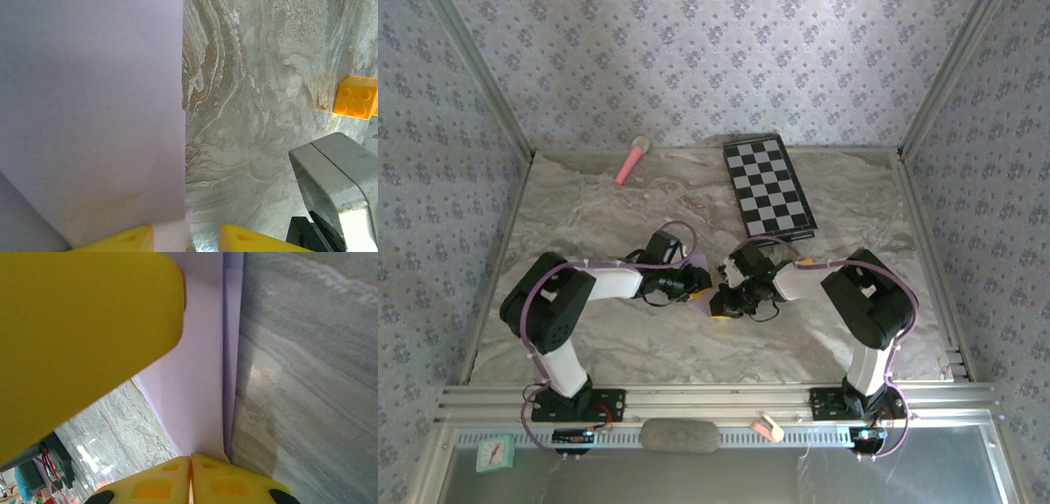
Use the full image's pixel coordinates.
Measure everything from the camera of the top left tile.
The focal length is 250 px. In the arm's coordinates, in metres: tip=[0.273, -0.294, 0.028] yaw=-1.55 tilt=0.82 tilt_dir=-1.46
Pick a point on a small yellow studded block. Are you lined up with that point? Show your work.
Small yellow studded block: at (355, 96)
Spot straight below the gripper: (162, 223)
Gap right in the picture ≈ 0.230 m
Gap up in the picture ≈ 0.025 m
Picture right, in the arm's axes = (cos(yaw), sin(yaw)) = (cos(-1.55), sin(-1.55)) = (0.021, -1.000)
Picture up, in the arm's axes = (-sin(yaw), cos(yaw)) = (1.000, 0.021)
Move = gap right × picture right + gap up × picture up = 0.230 × (0.021, -1.000) + 0.025 × (1.000, 0.021) = (0.030, -0.229) m
New position = tip + move = (0.273, -0.294) + (0.030, -0.229) = (0.303, -0.523) m
Distance to move = √(0.030² + (-0.229)²) = 0.231 m
Lined up (within 0.02 m)? 0.231 ≥ 0.02, so no
